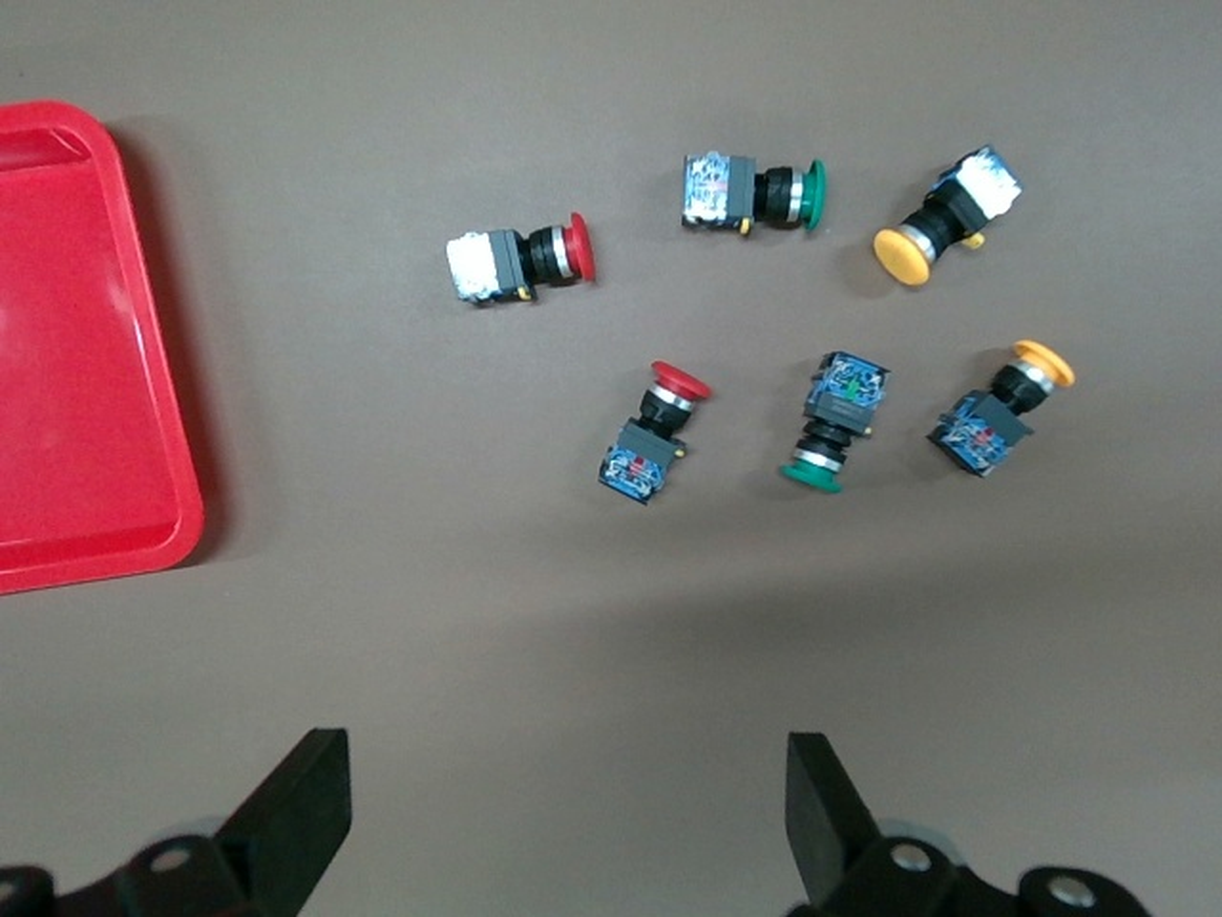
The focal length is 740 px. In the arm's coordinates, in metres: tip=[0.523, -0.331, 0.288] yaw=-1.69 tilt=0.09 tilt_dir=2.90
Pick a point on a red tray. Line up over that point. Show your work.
Red tray: pixel (100, 491)
Where the gripper would land: (605, 484)
Gap right in the picture ≈ -0.311 m
Gap up in the picture ≈ 0.002 m
Picture right, in the arm's axes = (cos(yaw), sin(yaw)) = (cos(-1.69), sin(-1.69)) = (-0.119, -0.993)
Picture up, in the arm's axes = (-sin(yaw), cos(yaw)) = (0.993, -0.119)
Move = gap right × picture right + gap up × picture up = -0.311 × (-0.119, -0.993) + 0.002 × (0.993, -0.119) = (0.039, 0.309) m
New position = tip + move = (0.523, -0.331) + (0.039, 0.309) = (0.562, -0.022) m
Distance to move = √(0.039² + 0.309²) = 0.311 m
Lined up to begin with (within 0.02 m)? 0.311 ≥ 0.02, so no
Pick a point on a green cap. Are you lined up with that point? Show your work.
Green cap: pixel (804, 472)
Where the gripper would land: (605, 484)
Gap right in the picture ≈ 0.117 m
Gap up in the picture ≈ 0.010 m
Picture right, in the arm's axes = (cos(yaw), sin(yaw)) = (cos(-1.69), sin(-1.69)) = (-0.119, -0.993)
Picture up, in the arm's axes = (-sin(yaw), cos(yaw)) = (0.993, -0.119)
Move = gap right × picture right + gap up × picture up = 0.117 × (-0.119, -0.993) + 0.010 × (0.993, -0.119) = (-0.004, -0.117) m
New position = tip + move = (0.523, -0.331) + (-0.004, -0.117) = (0.519, -0.448) m
Distance to move = √((-0.004)² + (-0.117)²) = 0.117 m
Lined up (within 0.02 m)? 0.117 ≥ 0.02, so no
